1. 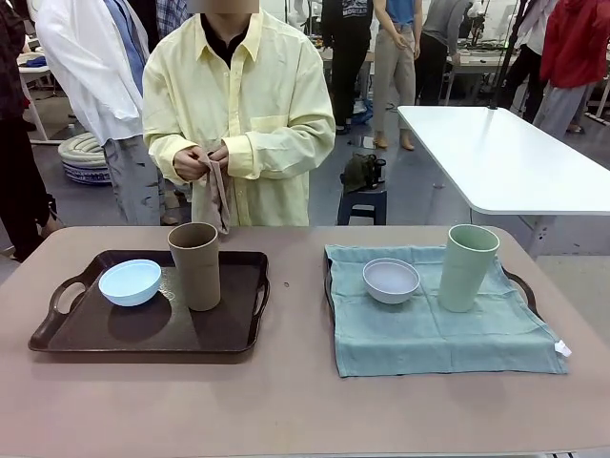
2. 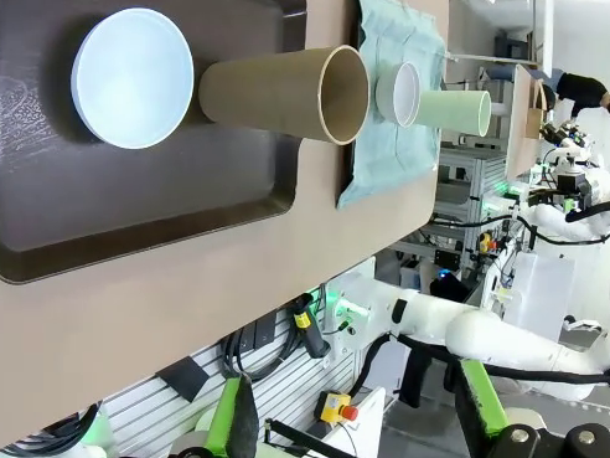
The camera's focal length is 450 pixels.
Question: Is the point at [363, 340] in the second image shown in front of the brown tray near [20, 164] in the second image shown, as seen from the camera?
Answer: No

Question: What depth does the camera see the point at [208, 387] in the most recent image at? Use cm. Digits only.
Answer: 76.8

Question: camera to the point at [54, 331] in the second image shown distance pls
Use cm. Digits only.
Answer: 36.8

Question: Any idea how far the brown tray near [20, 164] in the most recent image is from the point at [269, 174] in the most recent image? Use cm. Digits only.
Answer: 32.0

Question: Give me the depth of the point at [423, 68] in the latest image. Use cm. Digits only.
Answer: 89.2

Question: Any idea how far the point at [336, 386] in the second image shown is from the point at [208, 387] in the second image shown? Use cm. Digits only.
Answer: 53.4

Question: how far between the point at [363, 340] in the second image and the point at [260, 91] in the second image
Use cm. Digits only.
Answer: 82.5

